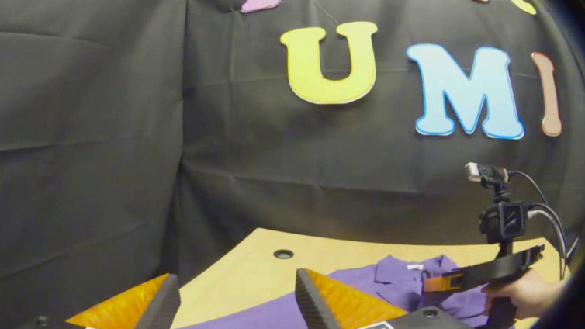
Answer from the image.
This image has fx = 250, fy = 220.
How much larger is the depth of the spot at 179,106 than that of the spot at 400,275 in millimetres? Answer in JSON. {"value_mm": 557}
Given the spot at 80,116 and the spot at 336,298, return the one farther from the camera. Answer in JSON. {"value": "spot at 80,116"}
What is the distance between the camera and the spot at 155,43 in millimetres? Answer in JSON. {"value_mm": 901}
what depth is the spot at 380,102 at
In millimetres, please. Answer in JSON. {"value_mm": 754}
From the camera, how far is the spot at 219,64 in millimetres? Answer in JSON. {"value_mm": 988}
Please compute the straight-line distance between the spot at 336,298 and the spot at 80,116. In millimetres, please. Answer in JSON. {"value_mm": 933}
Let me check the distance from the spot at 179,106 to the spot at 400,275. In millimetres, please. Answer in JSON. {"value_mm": 1176}
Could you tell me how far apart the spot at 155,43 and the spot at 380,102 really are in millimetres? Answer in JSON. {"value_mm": 1006}
